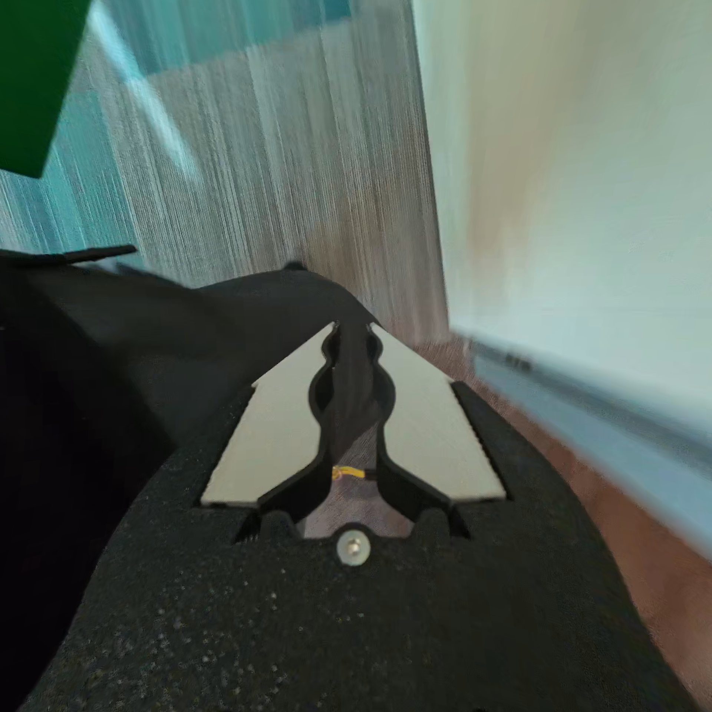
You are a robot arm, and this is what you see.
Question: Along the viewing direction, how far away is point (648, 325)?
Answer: 26.8 centimetres.

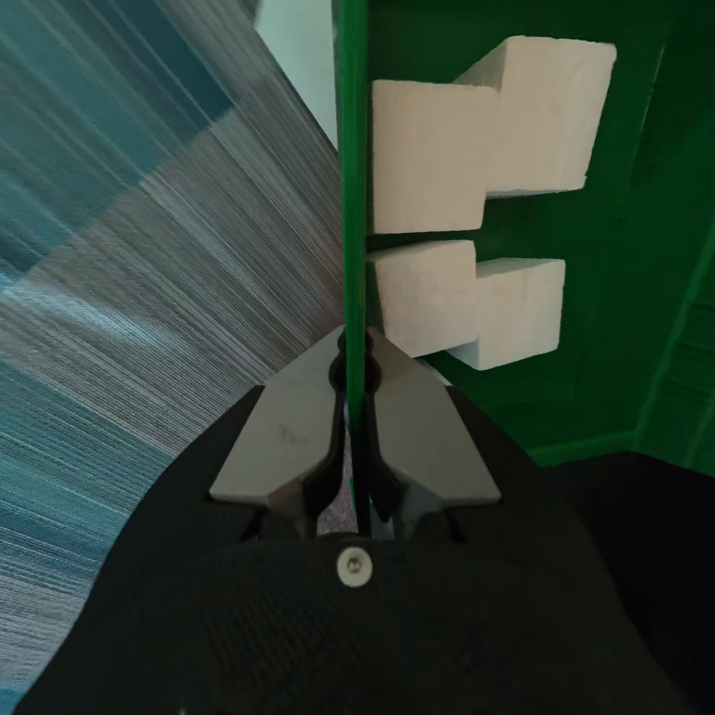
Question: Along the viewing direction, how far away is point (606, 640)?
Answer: 4.5 centimetres.

